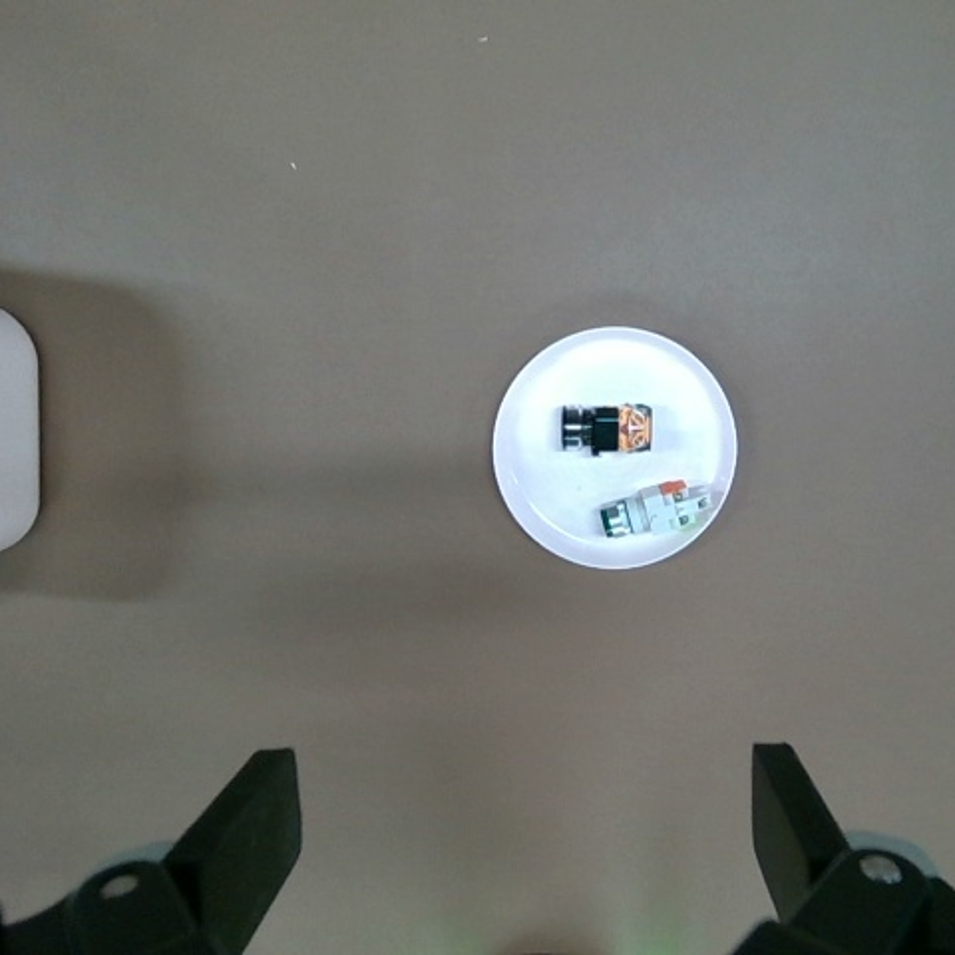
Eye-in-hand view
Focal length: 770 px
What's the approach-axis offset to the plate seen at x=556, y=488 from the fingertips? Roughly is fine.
0.44 m.
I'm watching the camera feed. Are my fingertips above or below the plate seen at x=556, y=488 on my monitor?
Below.
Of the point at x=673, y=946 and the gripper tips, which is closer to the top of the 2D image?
The gripper tips.
